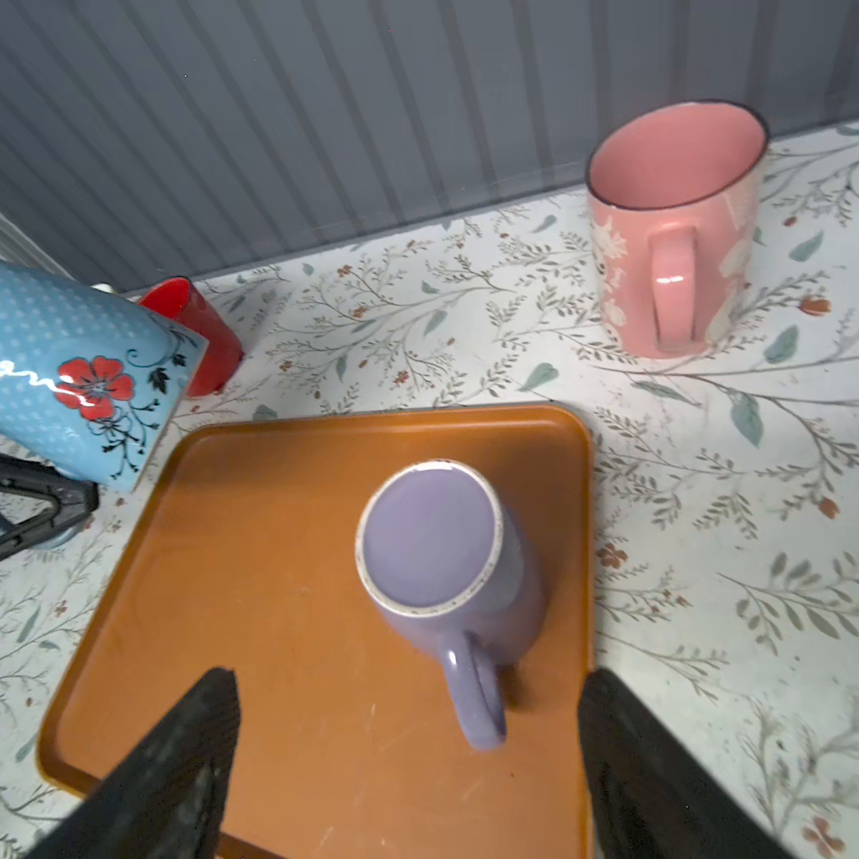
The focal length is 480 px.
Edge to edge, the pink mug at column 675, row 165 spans 3.3 in.
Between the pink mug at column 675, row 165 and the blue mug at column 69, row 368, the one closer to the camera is the blue mug.
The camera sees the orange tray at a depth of 10.3 in.
